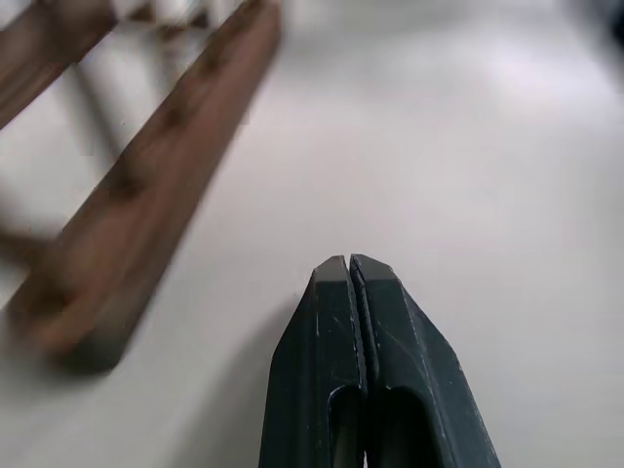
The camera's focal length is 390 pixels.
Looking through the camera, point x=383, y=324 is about 2.6 in away.
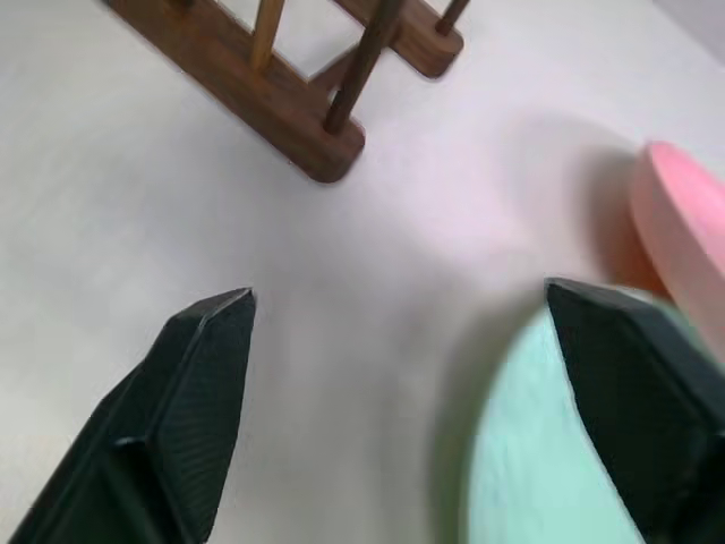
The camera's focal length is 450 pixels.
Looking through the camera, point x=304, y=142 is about 6.9 in away.
